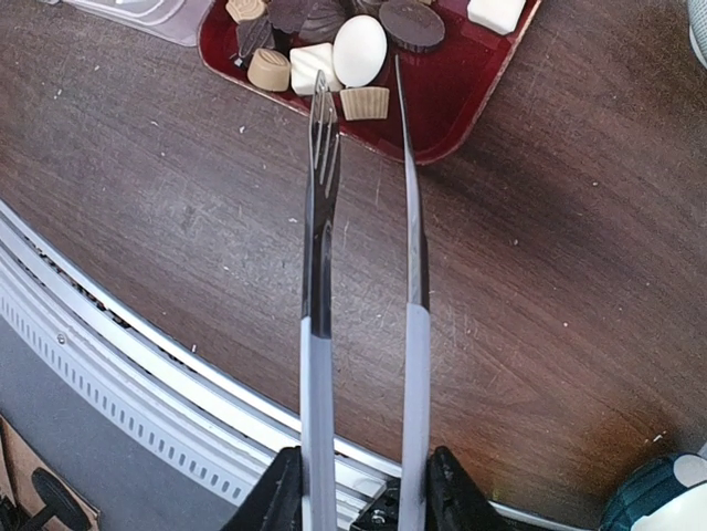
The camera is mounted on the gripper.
Does the chocolate seen at 413,27 sit left of your fingertips?
No
With the dark red tray seen at 450,82 fixed, is moving the gripper to the right what it would take to align them?
Yes
If the gripper travels 30 cm the way it's pointing, do its fingertips pass the point level with the chocolate seen at 413,27?
Yes
Should the gripper go down or up in the frame to narrow its gap to the chocolate seen at 413,27?
Up
